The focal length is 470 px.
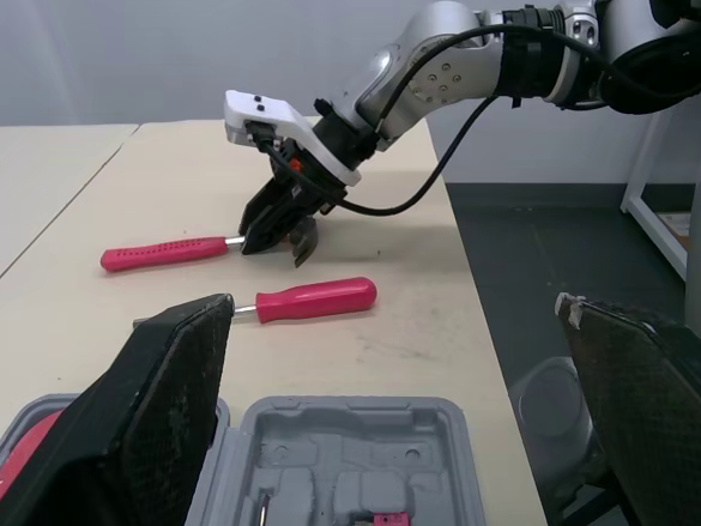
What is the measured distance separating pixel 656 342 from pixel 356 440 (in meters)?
0.206

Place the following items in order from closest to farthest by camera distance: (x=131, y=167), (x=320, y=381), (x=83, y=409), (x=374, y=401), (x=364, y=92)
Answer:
(x=83, y=409)
(x=374, y=401)
(x=320, y=381)
(x=364, y=92)
(x=131, y=167)

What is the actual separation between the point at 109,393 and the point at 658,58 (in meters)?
0.333

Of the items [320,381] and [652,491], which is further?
[320,381]

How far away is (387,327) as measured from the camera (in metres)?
0.331

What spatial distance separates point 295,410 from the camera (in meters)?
0.257

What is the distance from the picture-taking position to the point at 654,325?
0.242 feet

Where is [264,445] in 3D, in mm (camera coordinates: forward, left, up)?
(253, 46, -97)

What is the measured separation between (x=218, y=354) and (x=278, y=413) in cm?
17.9

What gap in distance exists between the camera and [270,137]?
13.21 inches

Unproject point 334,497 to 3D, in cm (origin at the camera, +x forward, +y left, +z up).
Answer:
(22.1, 0.7, -11.0)

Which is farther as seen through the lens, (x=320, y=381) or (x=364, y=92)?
(x=364, y=92)

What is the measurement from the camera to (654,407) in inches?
2.76

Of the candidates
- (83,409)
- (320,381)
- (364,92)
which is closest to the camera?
(83,409)

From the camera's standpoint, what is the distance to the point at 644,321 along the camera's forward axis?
2.95 inches

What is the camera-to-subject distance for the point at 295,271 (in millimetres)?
382

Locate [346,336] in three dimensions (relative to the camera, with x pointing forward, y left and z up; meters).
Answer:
(0.326, 0.002, -0.050)

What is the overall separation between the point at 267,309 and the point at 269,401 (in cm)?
8.7

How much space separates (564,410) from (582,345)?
0.930 ft

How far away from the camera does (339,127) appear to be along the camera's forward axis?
353mm

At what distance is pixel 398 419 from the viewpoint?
253 mm

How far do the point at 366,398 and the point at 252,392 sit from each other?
0.253 feet

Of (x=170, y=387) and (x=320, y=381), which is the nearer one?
(x=170, y=387)
